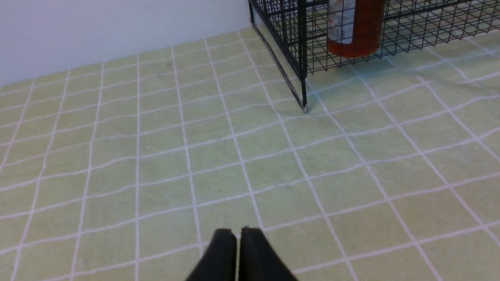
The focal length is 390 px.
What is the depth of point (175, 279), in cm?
27.1
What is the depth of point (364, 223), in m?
0.281
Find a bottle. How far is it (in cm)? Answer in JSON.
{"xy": [354, 18], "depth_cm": 35.0}
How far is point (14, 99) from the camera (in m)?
0.505
